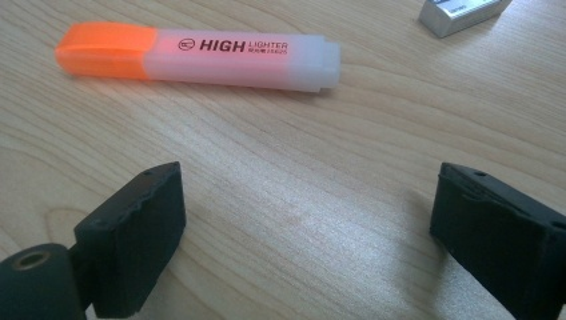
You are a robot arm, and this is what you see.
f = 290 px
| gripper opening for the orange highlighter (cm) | 2.2 |
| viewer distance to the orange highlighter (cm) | 11.9 |
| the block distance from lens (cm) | 13.5 |
